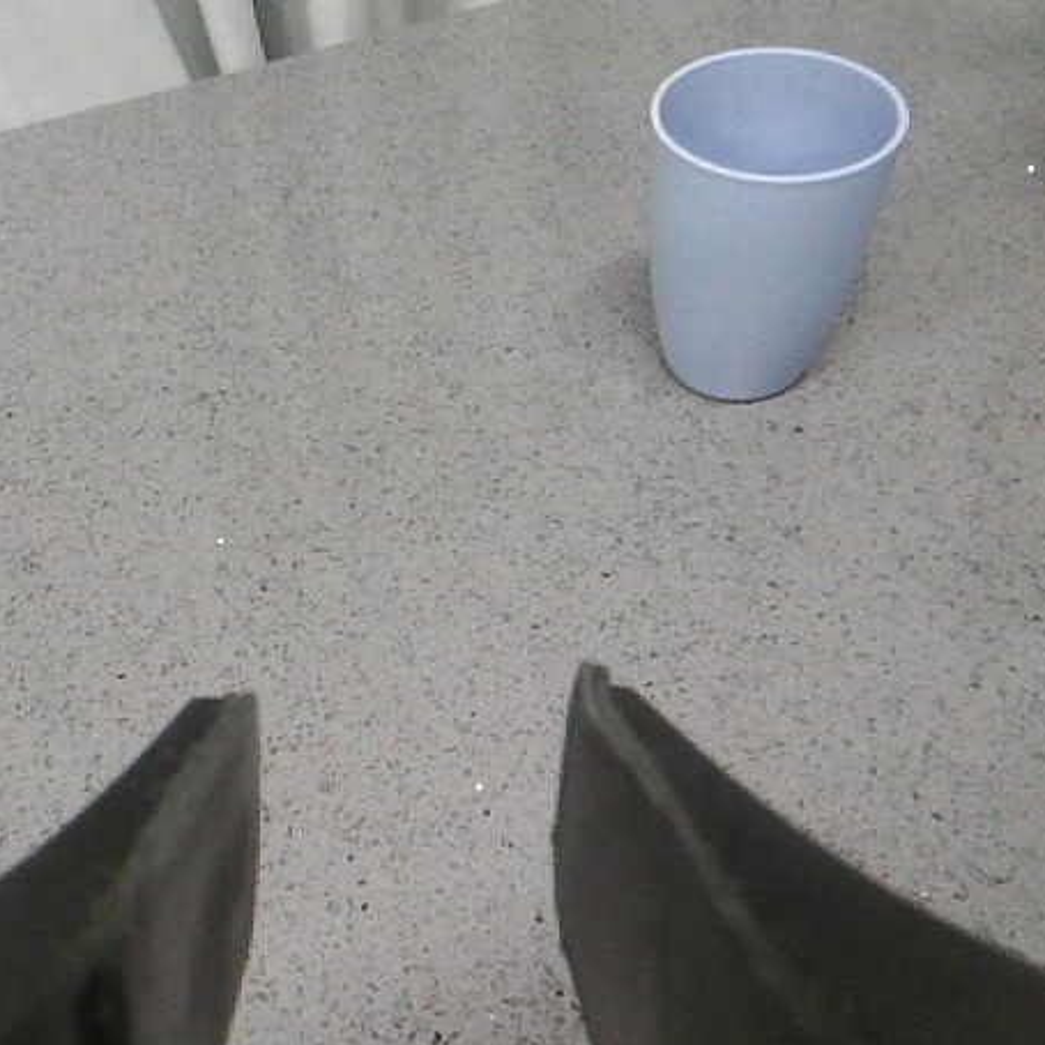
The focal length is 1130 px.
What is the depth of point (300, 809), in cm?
33.6
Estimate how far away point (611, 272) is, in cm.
48.2
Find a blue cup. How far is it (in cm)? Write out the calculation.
Location: (779, 139)
Opposite edges: (775, 393), (781, 50)
Span in pixels = √((781 - 775)² + (393 - 50)²) = 343 px
Physical span ≈ 11.7 cm
Distance = focal length × physical span / span in pixels = 1130 × 11.7 / 343 = 38.5 cm
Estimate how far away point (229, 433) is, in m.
0.441
